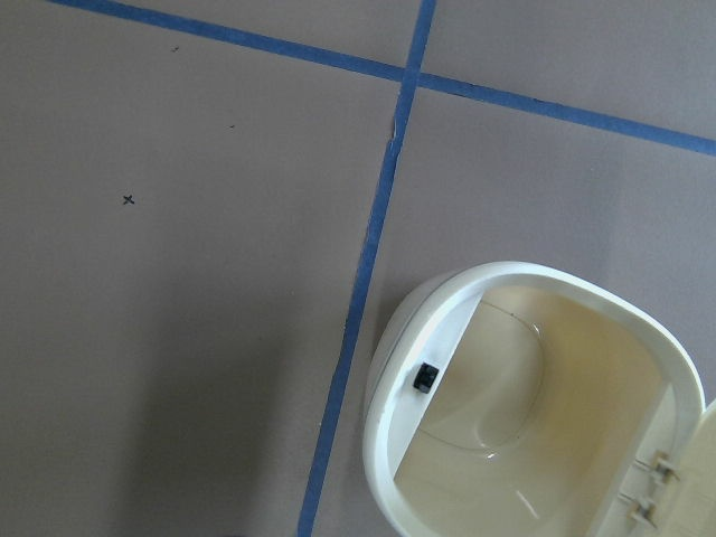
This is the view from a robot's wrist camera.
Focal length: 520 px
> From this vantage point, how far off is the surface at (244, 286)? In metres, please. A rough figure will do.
0.35
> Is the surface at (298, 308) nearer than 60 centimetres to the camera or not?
yep
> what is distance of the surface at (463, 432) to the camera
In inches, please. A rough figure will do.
14
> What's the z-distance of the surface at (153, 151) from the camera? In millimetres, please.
353
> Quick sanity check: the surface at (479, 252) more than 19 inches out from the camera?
nope
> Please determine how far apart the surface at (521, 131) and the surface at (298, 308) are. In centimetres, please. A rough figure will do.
20
